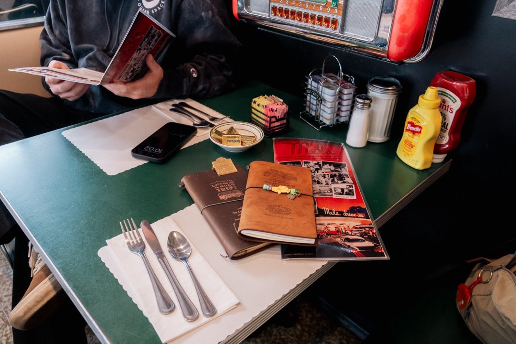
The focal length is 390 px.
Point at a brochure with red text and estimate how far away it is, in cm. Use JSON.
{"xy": [123, 58], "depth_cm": 84.4}
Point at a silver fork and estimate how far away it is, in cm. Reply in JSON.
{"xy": [139, 251], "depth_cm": 63.8}
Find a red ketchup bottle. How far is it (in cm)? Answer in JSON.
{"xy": [452, 109], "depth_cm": 78.6}
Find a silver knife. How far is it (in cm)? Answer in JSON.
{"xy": [174, 283], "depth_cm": 59.2}
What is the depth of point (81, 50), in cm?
118.4
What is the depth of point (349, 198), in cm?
74.7
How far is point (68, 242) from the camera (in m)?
0.659
